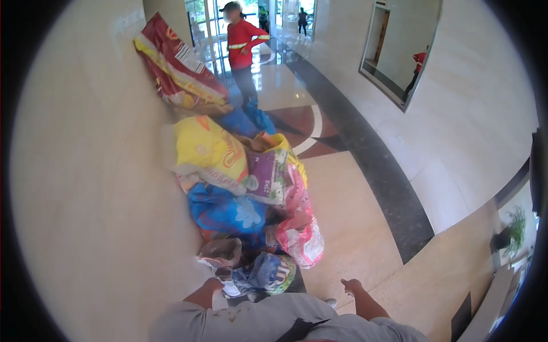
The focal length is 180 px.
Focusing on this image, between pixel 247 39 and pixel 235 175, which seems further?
pixel 247 39

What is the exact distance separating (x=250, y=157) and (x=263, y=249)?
24.01 inches

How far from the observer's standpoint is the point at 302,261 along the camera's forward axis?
3.706 ft

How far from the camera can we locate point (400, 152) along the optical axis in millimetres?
1653

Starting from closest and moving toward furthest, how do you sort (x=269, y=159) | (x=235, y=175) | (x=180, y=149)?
(x=180, y=149) → (x=235, y=175) → (x=269, y=159)

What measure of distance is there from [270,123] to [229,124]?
0.824 m

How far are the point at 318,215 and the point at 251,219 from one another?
0.710 metres

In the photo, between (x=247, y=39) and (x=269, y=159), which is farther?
(x=247, y=39)

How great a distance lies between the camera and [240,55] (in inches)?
58.95

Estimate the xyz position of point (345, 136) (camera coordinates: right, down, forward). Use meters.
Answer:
(0.826, -0.443, 1.981)

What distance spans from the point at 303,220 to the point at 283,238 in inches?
6.83

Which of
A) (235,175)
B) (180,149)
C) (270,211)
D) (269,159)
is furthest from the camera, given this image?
(270,211)

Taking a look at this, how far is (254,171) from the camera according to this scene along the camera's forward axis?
3.379 feet

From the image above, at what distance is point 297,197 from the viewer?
3.805 ft

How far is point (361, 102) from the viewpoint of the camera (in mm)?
2095

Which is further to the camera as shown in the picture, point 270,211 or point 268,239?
point 270,211

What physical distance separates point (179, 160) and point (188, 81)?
0.412 meters

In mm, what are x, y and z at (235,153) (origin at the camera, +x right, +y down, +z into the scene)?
(-209, -95, 855)

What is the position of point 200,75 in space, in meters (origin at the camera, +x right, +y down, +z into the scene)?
(-0.393, -0.491, 0.725)

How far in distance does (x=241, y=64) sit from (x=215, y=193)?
1.441m

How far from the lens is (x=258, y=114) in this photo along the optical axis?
5.228 ft

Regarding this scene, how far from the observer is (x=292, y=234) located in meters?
0.938

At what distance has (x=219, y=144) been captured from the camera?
72.0 cm
